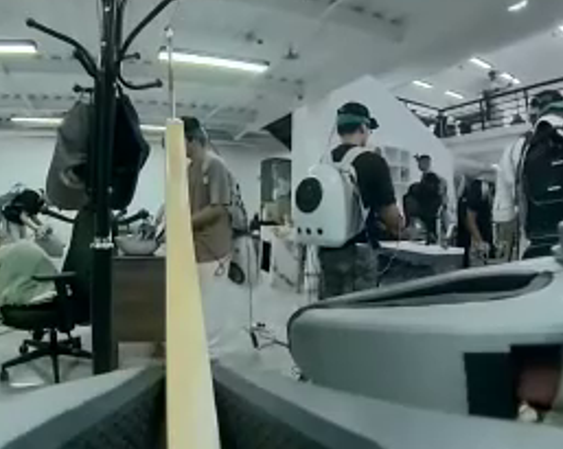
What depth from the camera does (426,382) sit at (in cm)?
8.8

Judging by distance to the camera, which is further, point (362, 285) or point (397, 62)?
point (397, 62)

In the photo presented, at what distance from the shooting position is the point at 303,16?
270.9cm

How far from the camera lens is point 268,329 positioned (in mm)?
2932

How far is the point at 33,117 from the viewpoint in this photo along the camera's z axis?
3.893m

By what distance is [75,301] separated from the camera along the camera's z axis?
166.5cm

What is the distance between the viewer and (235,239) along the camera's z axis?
2.263 m

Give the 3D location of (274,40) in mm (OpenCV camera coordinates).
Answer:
(7, -2032, 3428)

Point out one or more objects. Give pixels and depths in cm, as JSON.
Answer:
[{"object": "dark garment", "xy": [95, 152], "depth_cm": 65.4}, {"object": "coat stand", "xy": [106, 58], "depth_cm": 63.9}]

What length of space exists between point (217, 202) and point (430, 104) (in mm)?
4522

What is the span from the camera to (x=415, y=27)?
3221 mm

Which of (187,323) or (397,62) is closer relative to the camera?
(187,323)

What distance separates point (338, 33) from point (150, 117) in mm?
3328

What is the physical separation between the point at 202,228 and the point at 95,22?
8.420ft

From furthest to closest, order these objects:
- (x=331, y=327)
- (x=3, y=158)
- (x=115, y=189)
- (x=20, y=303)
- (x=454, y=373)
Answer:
(x=3, y=158) > (x=20, y=303) > (x=115, y=189) > (x=331, y=327) > (x=454, y=373)

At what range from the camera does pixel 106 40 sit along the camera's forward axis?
64.0 cm

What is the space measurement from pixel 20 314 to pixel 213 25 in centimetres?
314.0

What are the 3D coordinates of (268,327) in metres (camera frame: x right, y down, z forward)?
(-0.098, 0.942, 3.005)
